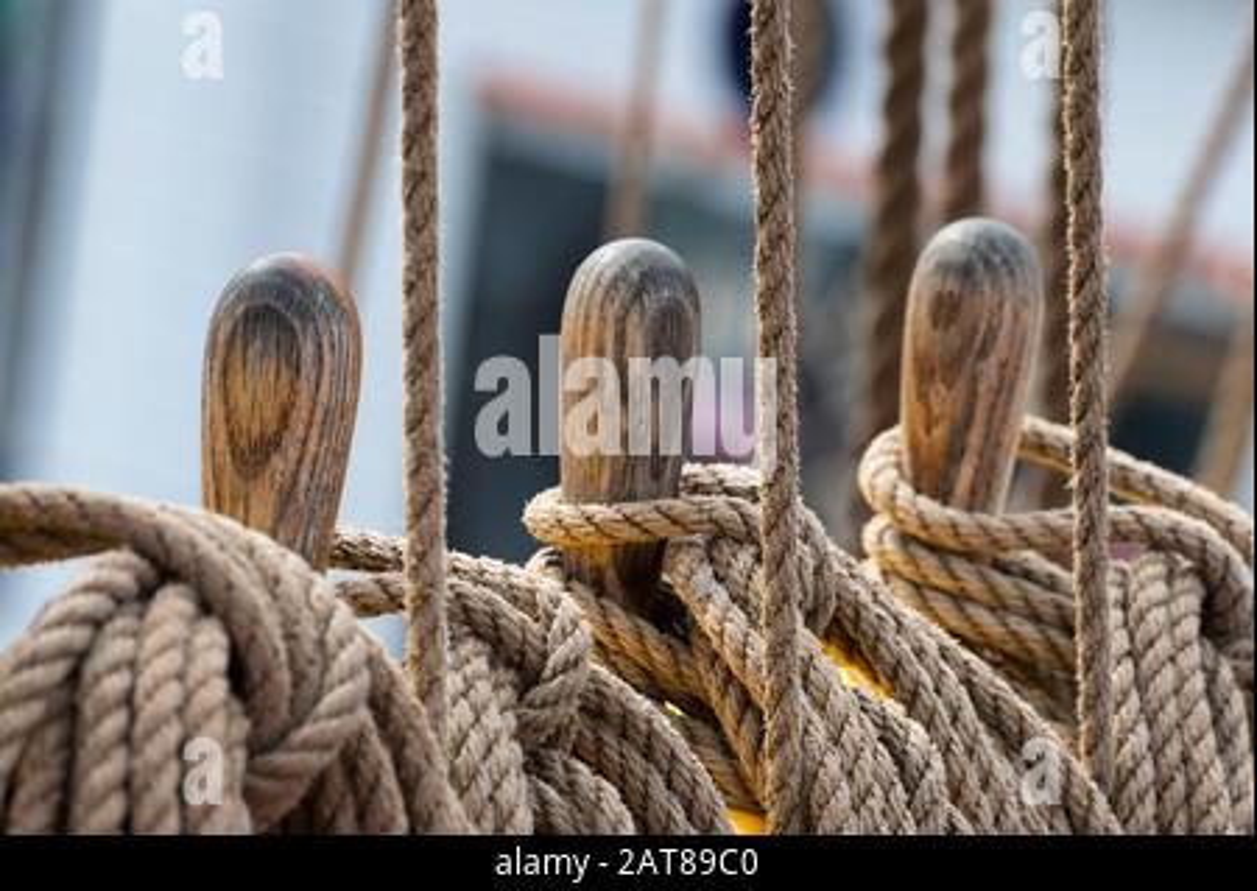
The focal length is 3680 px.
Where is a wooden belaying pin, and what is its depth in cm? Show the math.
Position in the image: (627, 403)
Opposite edges: (618, 599), (632, 241)
Apparent span = √((632 - 618)² + (599 - 241)²) = 358 px
Physical span ≈ 12.2 cm
Distance from the camera = focal length × physical span / apparent span = 3680 × 12.2 / 358 = 125.4 cm
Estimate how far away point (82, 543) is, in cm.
109.4
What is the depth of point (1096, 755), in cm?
132.8
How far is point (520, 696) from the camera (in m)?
1.185
